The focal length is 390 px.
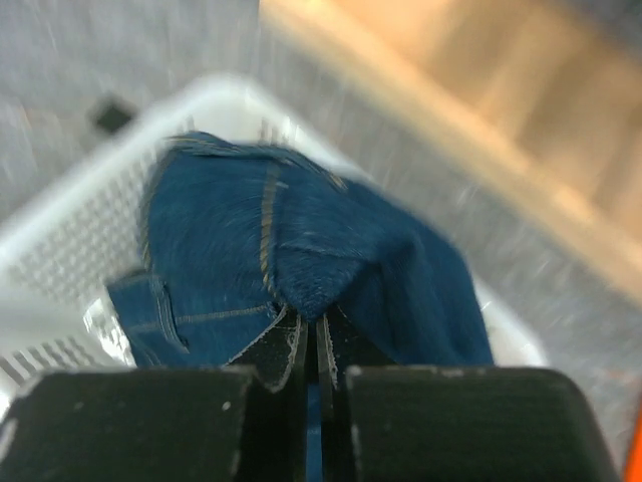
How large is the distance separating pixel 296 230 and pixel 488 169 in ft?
1.174

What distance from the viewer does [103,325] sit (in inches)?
13.06

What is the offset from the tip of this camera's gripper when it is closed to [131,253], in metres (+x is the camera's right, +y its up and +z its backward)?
(-0.160, 0.011, -0.188)

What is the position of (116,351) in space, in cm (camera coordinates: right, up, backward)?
(-17.0, -9.2, -32.7)

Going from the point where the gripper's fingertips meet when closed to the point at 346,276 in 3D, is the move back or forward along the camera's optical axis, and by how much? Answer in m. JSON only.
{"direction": "back", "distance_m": 0.023}

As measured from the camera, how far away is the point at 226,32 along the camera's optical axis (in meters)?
0.417

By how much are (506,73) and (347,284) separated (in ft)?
1.494

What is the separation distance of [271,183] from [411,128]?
32.0 cm

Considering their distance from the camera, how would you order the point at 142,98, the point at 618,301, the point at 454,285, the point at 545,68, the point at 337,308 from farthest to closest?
1. the point at 545,68
2. the point at 618,301
3. the point at 142,98
4. the point at 454,285
5. the point at 337,308

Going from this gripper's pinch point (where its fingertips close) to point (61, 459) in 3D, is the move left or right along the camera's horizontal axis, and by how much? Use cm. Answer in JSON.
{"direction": "left", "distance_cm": 1.8}

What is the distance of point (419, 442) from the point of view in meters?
0.031

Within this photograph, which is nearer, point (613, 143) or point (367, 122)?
point (367, 122)

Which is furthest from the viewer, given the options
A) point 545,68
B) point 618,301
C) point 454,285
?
point 545,68

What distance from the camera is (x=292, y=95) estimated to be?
410 millimetres

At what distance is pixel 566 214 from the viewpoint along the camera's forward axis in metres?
0.412

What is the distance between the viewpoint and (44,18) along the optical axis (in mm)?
384

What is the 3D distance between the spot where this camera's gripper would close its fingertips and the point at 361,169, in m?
0.276

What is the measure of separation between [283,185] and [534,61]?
18.68 inches

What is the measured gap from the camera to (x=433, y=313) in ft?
0.453

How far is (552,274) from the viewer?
421mm

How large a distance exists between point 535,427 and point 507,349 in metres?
0.340

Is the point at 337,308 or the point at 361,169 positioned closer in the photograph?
the point at 337,308

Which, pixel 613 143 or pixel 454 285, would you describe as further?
pixel 613 143

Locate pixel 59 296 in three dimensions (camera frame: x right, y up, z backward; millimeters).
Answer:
(-204, -43, -305)

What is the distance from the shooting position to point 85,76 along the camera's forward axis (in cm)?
37.9

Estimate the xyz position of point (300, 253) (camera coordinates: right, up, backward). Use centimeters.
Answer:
(-0.6, -0.4, -13.2)

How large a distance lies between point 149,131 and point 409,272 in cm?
21.7
